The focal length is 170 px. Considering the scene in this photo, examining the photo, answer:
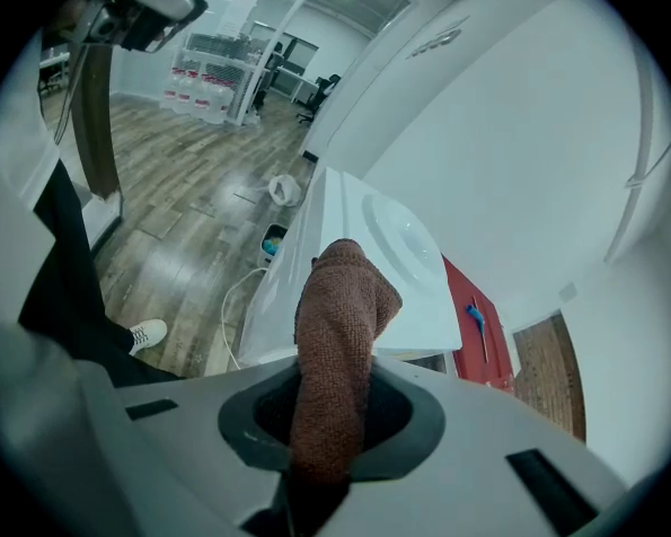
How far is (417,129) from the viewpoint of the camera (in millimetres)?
333

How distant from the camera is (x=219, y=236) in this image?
3.044 feet

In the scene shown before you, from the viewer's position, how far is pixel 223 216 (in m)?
1.006

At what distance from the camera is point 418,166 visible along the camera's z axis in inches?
16.25

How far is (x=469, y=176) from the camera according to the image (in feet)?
1.342

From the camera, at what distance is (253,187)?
127.3 cm

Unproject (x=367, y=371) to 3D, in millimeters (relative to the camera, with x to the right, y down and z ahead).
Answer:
(16, 52, 77)

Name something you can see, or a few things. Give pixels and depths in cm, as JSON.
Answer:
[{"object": "brown cloth", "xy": [336, 329], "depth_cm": 8.1}, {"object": "dispenser", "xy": [403, 246], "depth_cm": 21.3}]

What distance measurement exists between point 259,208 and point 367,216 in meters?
1.237

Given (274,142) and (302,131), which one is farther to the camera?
(302,131)

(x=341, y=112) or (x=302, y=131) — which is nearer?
(x=341, y=112)

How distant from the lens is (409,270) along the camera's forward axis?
19.3 cm

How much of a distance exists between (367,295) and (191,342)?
908 millimetres

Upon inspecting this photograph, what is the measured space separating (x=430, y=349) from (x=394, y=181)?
17.94 inches

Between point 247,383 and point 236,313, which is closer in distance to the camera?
point 247,383

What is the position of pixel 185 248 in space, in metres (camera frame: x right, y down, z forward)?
(-0.842, -0.114, 0.773)

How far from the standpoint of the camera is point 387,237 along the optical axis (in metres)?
0.201

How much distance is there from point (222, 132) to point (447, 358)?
8.613 feet
